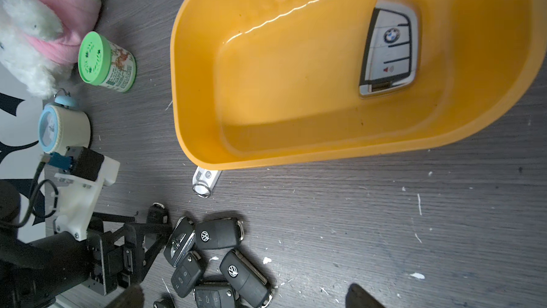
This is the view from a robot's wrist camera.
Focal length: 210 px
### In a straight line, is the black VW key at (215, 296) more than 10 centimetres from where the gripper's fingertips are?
yes

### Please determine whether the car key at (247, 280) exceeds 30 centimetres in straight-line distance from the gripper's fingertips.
no

